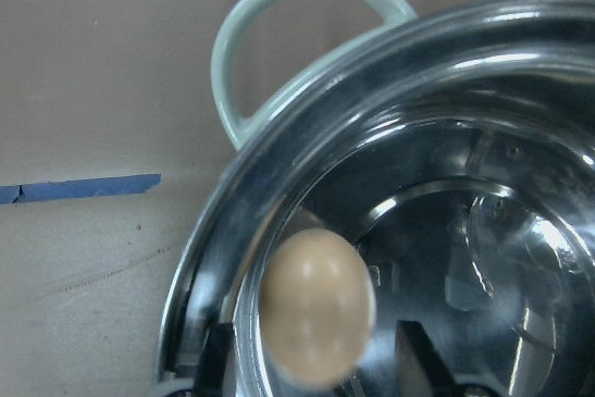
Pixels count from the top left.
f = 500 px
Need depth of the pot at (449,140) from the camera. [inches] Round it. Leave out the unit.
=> 9
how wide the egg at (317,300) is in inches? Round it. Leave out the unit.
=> 2
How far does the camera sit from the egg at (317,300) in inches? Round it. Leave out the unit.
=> 8
